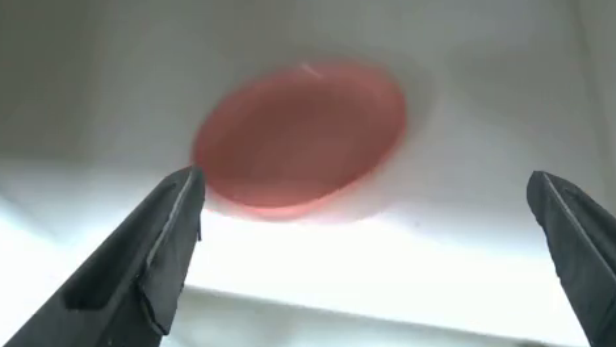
Question: Does the red plate at (301, 134) or pixel (526, 1) sit farther from the camera? Tell me briefly.
Answer: Depth comparison of the red plate at (301, 134) and pixel (526, 1): the farther is pixel (526, 1).

Question: Depth to pixel (524, 245), please. Tell me briefly.
Answer: Measured from the camera, pixel (524, 245) is 265 mm away.

Question: whats closer to the camera pixel (419, 134) or pixel (476, 254)
Tell me briefly.
Answer: Weighing pixel (419, 134) against pixel (476, 254) for camera distance, the nearer is pixel (476, 254).

Question: What's the depth to pixel (468, 263)? Tell me briefly.
Answer: Pixel (468, 263) has a depth from the camera of 263 mm.

Question: I'd like to know which is nearer the camera: pixel (434, 302) or pixel (447, 63). Tell me briefly.
Answer: Comparing how far pixel (434, 302) and pixel (447, 63) are from the camera, the nearer is pixel (434, 302).

